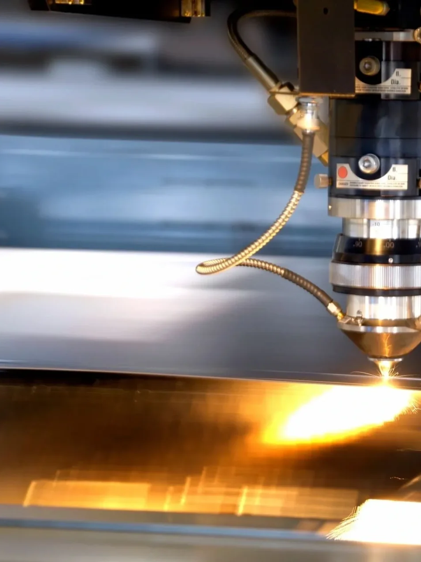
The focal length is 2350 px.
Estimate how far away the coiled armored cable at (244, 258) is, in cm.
137.3
